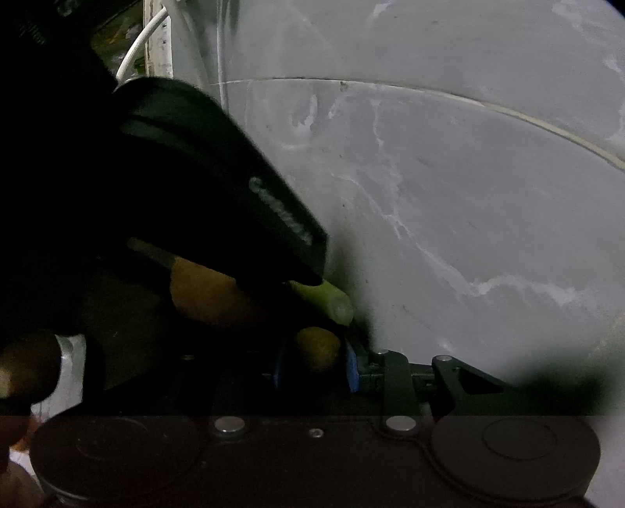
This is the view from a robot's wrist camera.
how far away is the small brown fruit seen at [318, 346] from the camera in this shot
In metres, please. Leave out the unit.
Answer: 0.144
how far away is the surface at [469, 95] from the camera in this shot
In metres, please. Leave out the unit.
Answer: 0.068
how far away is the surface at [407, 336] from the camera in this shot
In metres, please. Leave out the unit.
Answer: 0.137
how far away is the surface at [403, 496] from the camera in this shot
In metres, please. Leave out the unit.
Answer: 0.035
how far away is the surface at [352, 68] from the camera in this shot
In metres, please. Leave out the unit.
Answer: 0.114
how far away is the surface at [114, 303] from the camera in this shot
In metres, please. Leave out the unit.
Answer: 0.193
